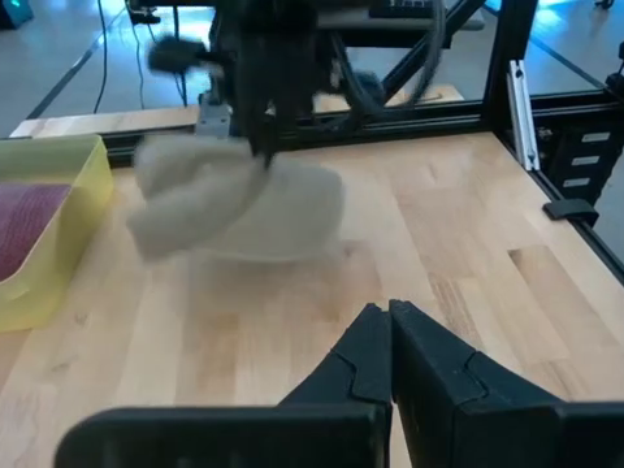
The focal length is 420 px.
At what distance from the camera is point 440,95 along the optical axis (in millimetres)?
715

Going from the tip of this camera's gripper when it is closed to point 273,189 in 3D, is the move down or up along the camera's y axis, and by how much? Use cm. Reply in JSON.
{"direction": "up", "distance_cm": 6.0}

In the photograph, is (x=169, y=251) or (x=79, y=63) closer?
(x=169, y=251)

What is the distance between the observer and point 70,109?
2.809 m

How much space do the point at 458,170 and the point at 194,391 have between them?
1.357 ft

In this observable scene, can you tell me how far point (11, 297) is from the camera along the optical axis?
1.221ft

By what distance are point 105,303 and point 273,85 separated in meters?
0.272

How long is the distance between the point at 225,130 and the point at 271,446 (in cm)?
62.1

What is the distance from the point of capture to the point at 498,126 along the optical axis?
2.005 ft

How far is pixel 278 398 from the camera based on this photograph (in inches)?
13.09

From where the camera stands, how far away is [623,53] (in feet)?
2.004

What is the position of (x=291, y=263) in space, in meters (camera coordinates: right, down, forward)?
(-0.020, 0.031, 0.444)

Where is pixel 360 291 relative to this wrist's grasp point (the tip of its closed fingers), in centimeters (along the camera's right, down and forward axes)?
(2.9, 3.6, 29.9)

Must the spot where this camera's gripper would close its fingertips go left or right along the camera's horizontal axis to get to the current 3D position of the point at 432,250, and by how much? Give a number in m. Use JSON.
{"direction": "right", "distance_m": 0.111}

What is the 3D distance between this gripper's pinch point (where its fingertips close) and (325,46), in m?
0.271

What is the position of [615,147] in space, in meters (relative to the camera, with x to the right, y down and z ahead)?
(0.494, -0.141, 0.643)

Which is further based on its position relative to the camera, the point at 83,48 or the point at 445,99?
the point at 83,48

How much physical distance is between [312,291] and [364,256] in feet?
0.231

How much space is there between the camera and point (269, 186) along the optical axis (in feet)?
1.234

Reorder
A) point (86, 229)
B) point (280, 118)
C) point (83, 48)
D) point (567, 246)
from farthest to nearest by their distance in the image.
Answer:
point (83, 48) > point (86, 229) > point (567, 246) > point (280, 118)

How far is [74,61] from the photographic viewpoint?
11.425 ft

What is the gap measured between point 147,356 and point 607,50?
386.6 centimetres

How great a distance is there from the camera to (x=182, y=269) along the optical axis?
17.71 inches

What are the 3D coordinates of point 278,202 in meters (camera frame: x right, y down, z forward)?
(-0.029, -0.029, 0.384)

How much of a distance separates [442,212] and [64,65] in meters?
3.812

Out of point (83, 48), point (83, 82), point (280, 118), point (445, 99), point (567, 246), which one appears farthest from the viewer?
point (83, 48)

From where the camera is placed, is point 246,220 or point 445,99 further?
point 445,99
